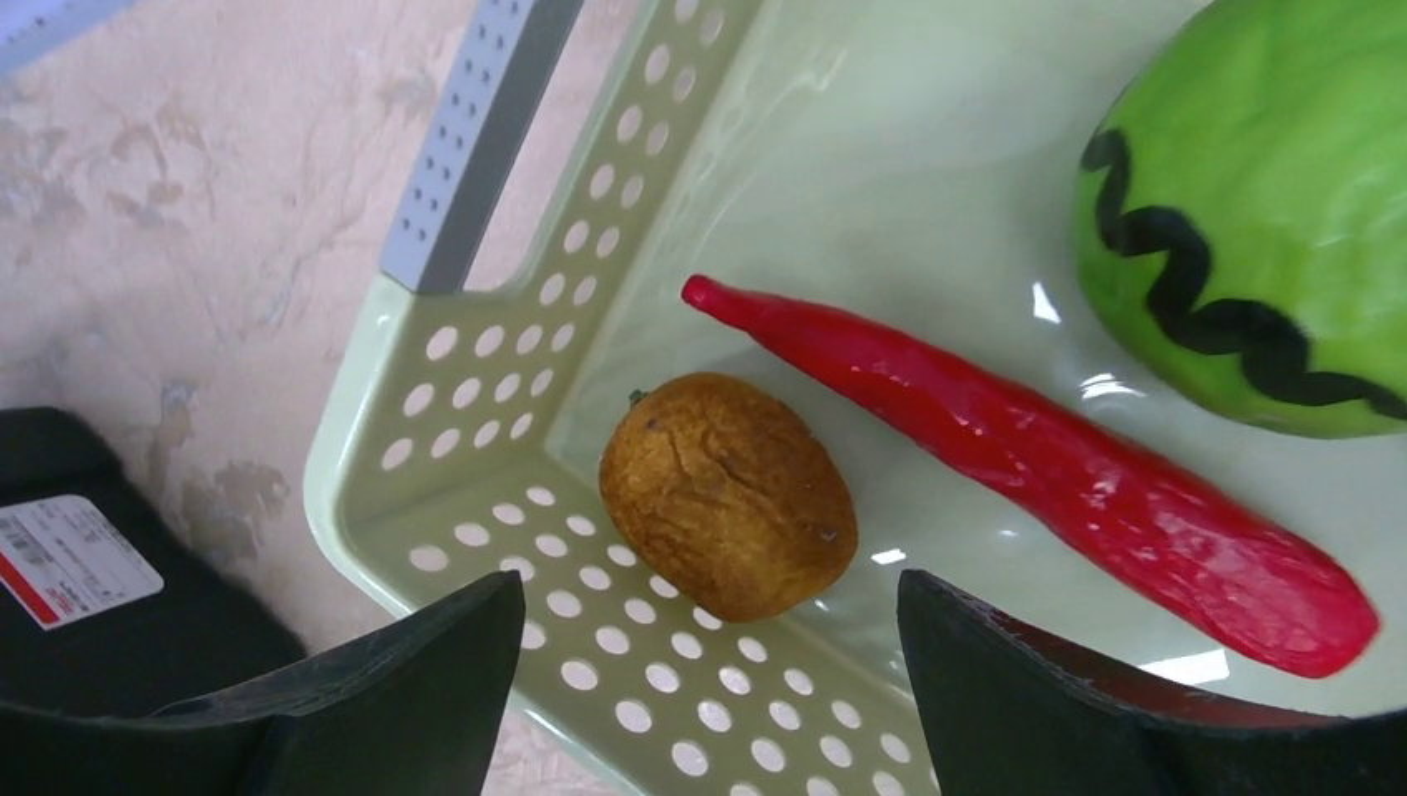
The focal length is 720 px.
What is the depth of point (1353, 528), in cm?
16.5
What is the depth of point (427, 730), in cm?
9.6
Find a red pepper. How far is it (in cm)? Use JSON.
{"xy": [1203, 556], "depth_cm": 15.3}
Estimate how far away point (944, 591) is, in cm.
12.1
